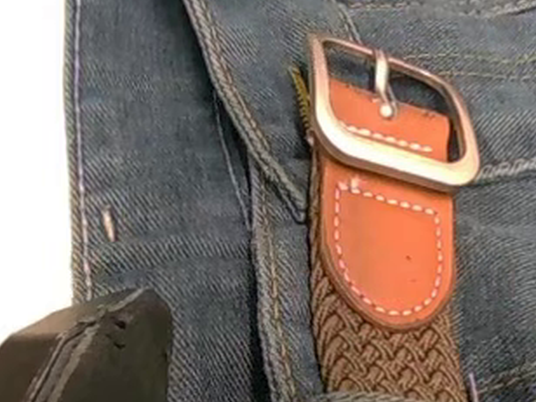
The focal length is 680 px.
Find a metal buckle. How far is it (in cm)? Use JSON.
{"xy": [361, 152], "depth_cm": 13.4}
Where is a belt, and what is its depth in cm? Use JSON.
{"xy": [385, 181], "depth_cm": 13.7}
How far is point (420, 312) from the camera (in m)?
0.123
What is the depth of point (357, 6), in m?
0.192
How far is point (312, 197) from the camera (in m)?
0.134
